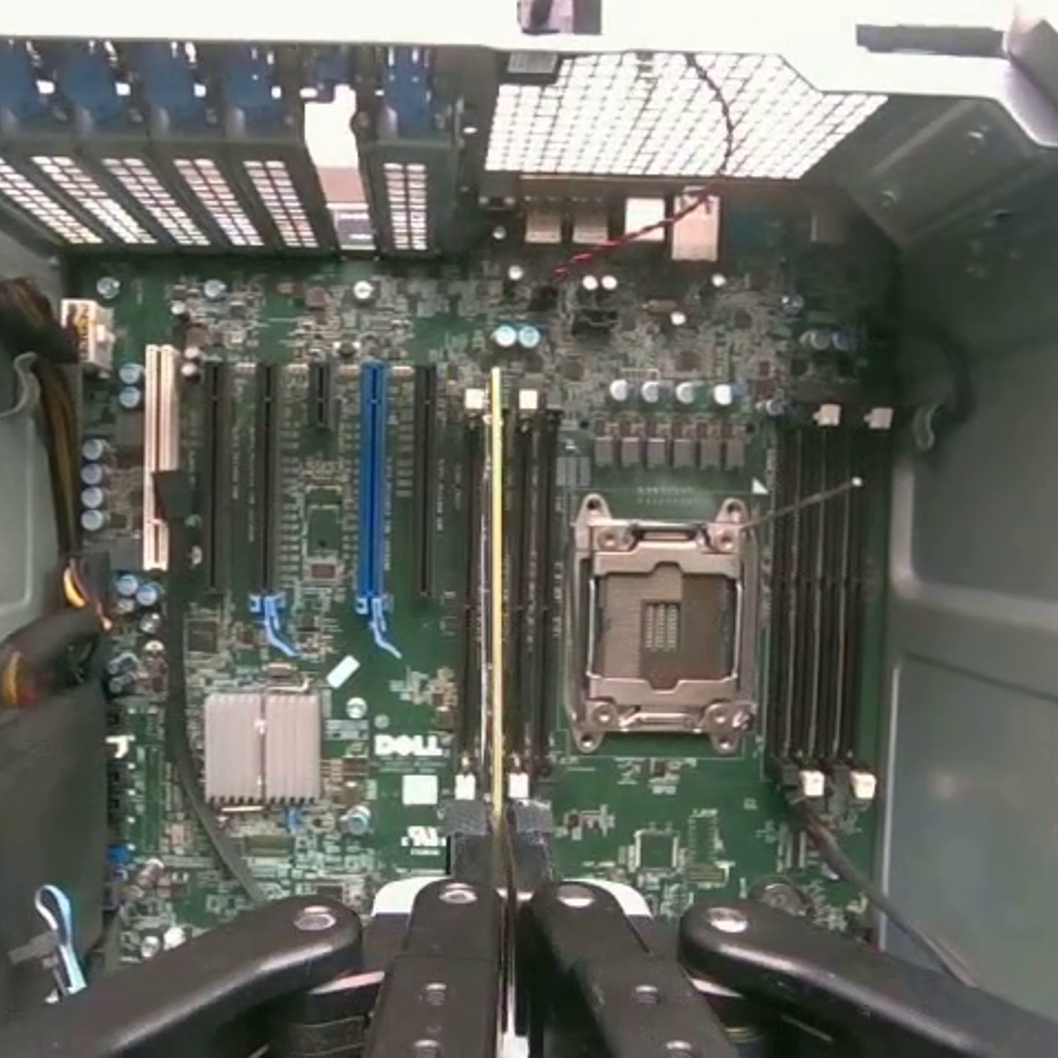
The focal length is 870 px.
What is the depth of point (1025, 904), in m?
0.27
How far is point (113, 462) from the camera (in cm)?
34.3
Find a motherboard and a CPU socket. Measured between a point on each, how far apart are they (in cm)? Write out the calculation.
Motherboard: at (537, 526), depth ≈ 34.5 cm
CPU socket: at (659, 615), depth ≈ 34.7 cm
Difference across the image ≈ 6.0 cm
Depth difference = 34.7 − 34.5 = 0.2 cm
Straight-line distance = √(difference across the image² + depth difference²) = √(6.0² + 0.2²) = 6.0 cm
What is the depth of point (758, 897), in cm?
35.0
